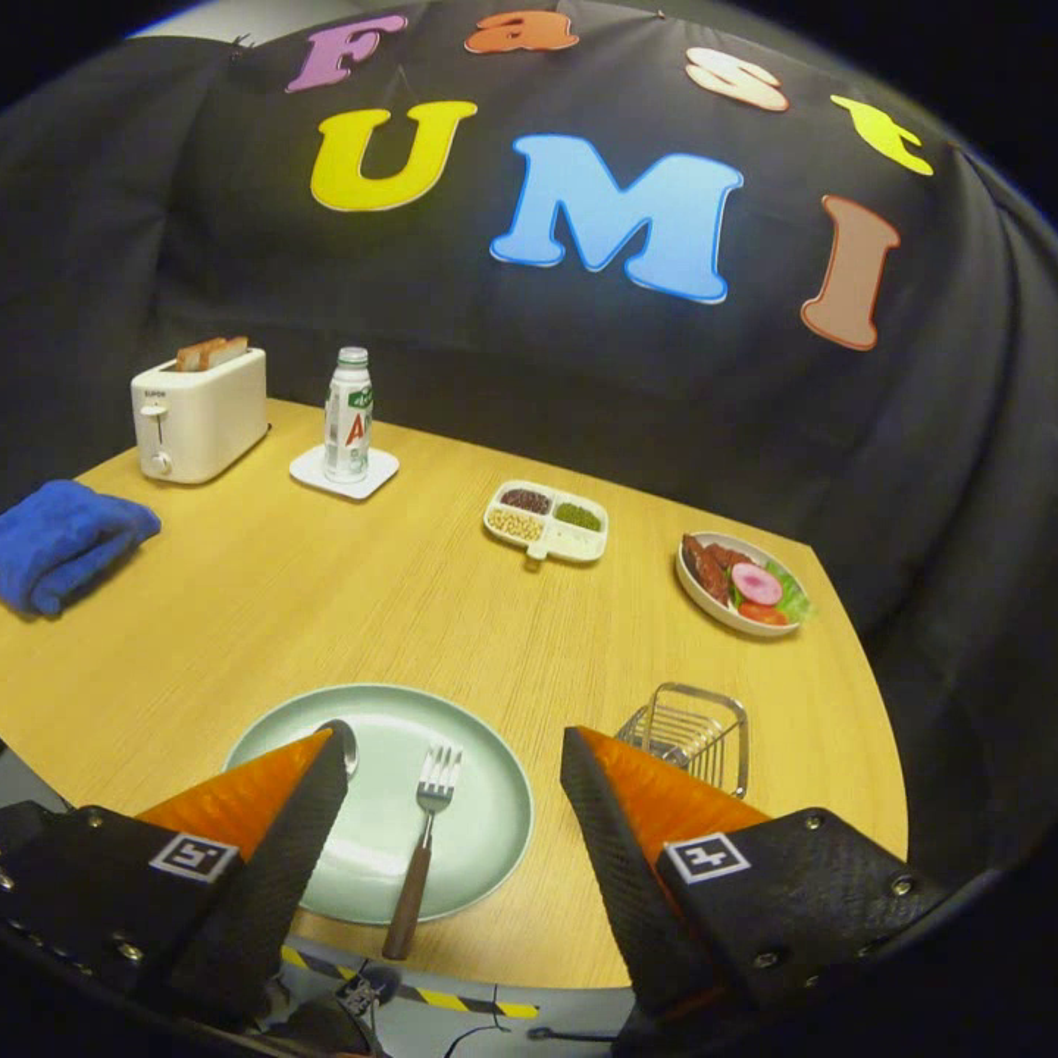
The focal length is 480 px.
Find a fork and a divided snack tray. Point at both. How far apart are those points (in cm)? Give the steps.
Fork: pixel (419, 845), depth ≈ 25.4 cm
Divided snack tray: pixel (548, 523), depth ≈ 60.4 cm
Difference in the image plane ≈ 28.9 cm
Depth difference = 60.4 - 25.4 = 35.0 cm
Total distance = sqrt(difference in the image plane^2 + depth difference^2) = sqrt(28.9^2 + 35.0^2) = 45.4 cm
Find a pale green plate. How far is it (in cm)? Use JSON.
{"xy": [485, 825], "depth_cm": 27.3}
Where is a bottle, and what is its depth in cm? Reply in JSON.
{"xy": [350, 416], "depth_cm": 58.1}
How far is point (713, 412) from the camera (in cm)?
61.3
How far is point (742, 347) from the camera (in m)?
0.536
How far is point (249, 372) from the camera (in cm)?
60.9
